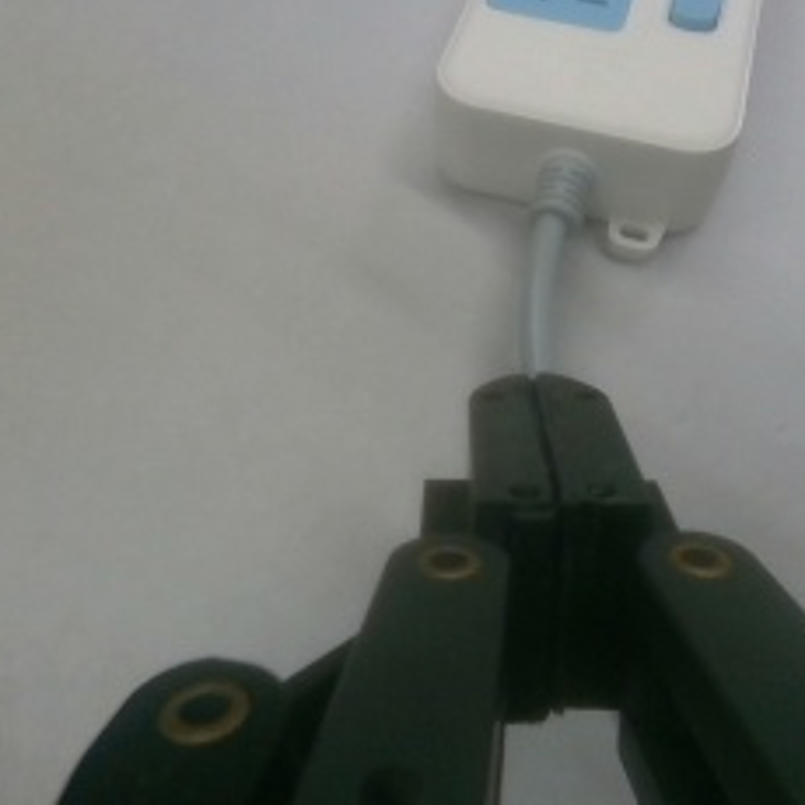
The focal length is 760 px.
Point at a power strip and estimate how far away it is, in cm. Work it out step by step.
Pixel: (596, 61)
Endpoints: (439, 112), (743, 112)
Apparent size = 743 - 439 = 304 px
Real size ~ 6.7 cm
Distance = focal length * real size / apparent size = 760 * 6.7 / 304 = 16.8 cm
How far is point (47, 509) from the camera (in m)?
0.151
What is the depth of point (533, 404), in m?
0.108
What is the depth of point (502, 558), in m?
0.072
